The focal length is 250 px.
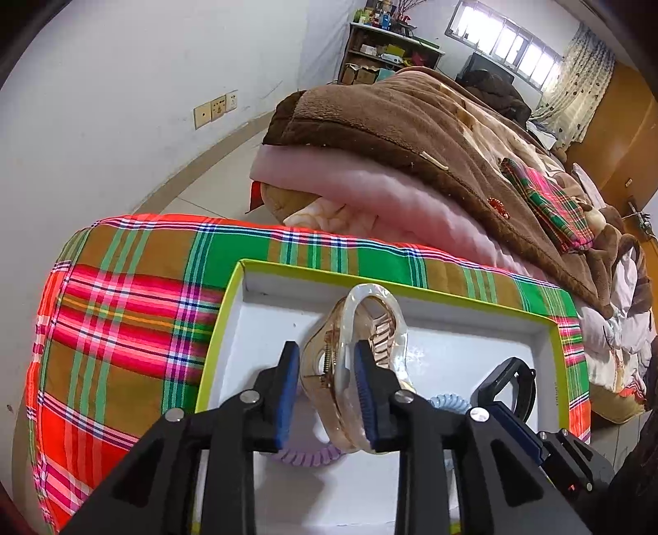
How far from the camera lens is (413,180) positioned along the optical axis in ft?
0.906

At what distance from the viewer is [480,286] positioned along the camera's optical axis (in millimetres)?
201

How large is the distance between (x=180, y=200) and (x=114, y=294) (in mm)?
864

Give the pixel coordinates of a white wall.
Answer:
(123, 103)

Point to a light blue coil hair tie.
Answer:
(446, 401)

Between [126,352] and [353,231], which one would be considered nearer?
[126,352]

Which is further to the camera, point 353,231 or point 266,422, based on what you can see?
point 353,231

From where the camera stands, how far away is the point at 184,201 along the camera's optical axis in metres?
0.828

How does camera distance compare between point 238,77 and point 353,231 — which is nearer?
point 353,231

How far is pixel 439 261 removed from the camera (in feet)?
0.659

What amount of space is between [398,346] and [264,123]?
1.381 metres

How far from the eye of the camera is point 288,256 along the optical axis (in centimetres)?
17.8

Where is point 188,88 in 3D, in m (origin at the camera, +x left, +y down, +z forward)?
(0.467, -0.665, 0.573)

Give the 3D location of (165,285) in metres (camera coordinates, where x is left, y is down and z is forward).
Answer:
(0.109, 0.002, 0.149)

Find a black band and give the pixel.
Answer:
(512,383)

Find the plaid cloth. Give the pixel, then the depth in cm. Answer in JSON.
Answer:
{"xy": [123, 313], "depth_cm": 13.2}

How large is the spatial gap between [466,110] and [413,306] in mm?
883

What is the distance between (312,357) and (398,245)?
0.421 feet

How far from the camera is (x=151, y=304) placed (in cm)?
14.1

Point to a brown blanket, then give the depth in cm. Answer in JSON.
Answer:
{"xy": [411, 123], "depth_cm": 30.1}

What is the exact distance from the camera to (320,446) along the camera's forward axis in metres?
0.119

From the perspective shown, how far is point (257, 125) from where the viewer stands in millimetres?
1081

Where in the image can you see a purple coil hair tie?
(304, 455)
